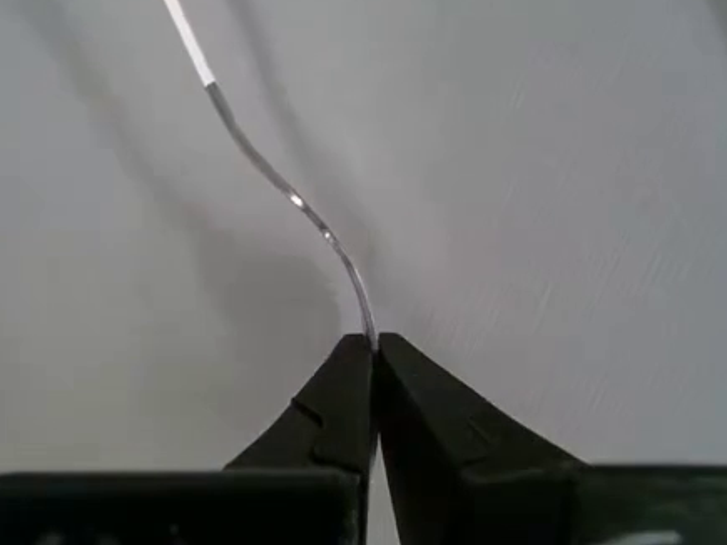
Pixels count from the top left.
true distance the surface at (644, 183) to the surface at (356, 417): 8.1 cm
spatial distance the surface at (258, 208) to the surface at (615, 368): 8.6 cm
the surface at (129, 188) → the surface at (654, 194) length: 12.2 cm
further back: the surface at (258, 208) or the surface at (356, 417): The surface at (258, 208)
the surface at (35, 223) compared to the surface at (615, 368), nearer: The surface at (615, 368)
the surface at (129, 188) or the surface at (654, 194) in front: The surface at (654, 194)
